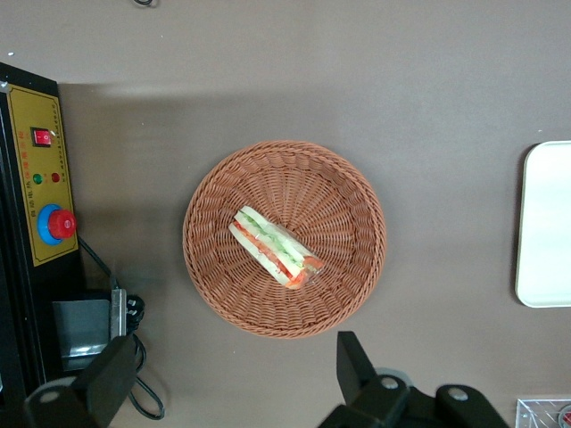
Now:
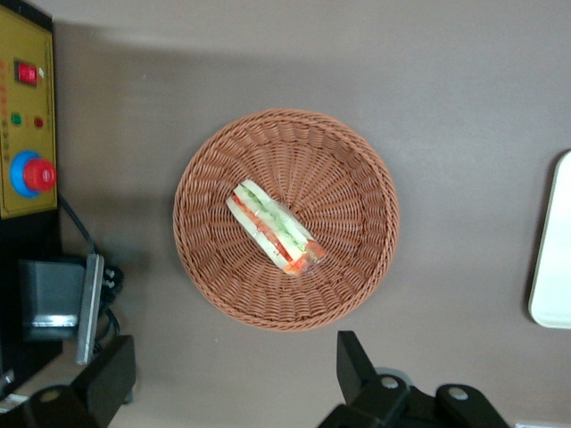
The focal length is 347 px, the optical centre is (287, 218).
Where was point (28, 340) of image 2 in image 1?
[68, 370]
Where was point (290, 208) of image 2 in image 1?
[287, 227]
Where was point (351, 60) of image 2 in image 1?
[326, 87]
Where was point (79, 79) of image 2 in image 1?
[86, 133]
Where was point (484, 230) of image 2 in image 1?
[466, 226]
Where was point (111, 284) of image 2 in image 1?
[134, 312]
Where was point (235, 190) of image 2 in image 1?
[235, 216]
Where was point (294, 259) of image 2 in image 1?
[294, 275]
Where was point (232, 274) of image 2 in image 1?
[241, 291]
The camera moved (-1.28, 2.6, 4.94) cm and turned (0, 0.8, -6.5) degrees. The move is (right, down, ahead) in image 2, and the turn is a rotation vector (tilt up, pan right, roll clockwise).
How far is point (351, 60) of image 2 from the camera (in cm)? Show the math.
In image 1: (326, 87)
Lens distortion: small
Corrected for the turn = (326, 87) rotated by (0, -0.8, 6.5) degrees = (336, 92)
Parallax in y = 92 - 60 = 32 px
Pixels from centre = 92 - 218 = -126 px
Depth = (focal length * move down - pixels from centre * move ahead) / parallax = (347 * 2.6 - (-126) * 4.94) / 32 = (902.2 - (-622.44)) / 32 = 1524.64 / 32 = 47.6 cm
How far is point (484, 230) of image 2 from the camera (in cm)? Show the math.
In image 1: (466, 226)
Lens distortion: small
Corrected for the turn = (466, 226) rotated by (0, -0.8, 6.5) degrees = (458, 246)
Parallax in x = 458 - 484 = -26 px
Pixels from centre = 458 - 287 = 171 px
Depth = (focal length * move right - pixels from centre * move ahead) / parallax = (347 * (-1.28) - 171 * 4.94) / (-26) = (-444.16 - 844.74) / (-26) = -1288.9 / (-26) = 49.6 cm
